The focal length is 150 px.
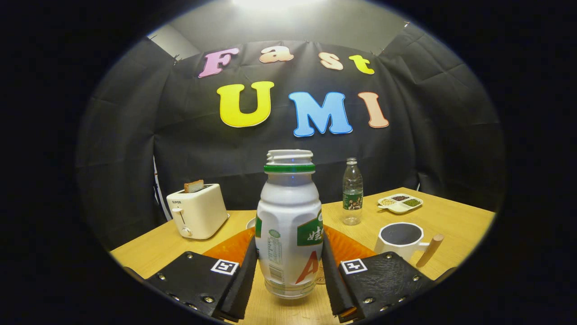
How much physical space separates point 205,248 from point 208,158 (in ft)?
1.789

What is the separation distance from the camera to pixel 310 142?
75.3 centimetres

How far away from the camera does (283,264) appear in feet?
0.296

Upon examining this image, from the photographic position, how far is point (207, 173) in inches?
26.86

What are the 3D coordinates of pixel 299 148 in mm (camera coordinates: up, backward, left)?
(114, -747, -28)

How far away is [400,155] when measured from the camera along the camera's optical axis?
83.4cm

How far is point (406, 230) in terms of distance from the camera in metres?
0.155

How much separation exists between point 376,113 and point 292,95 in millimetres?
557

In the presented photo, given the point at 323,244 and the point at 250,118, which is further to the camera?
the point at 250,118

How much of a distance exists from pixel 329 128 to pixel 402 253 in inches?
29.54

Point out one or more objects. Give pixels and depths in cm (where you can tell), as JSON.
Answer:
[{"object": "orange coaster", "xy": [321, 280]}, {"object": "juice bottle", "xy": [289, 225], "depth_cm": 9.2}, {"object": "water bottle", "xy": [352, 192]}, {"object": "divided snack dish", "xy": [400, 203], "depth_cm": 41.4}]

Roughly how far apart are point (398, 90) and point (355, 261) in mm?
1264

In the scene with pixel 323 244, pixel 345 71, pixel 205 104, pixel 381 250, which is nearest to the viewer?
pixel 323 244

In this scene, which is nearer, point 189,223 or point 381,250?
point 381,250

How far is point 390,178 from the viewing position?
83.2 centimetres

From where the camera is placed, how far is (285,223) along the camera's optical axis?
92 millimetres

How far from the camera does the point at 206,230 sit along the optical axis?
0.331 m

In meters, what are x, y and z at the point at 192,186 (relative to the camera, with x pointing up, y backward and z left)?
(-0.067, -0.396, 0.329)
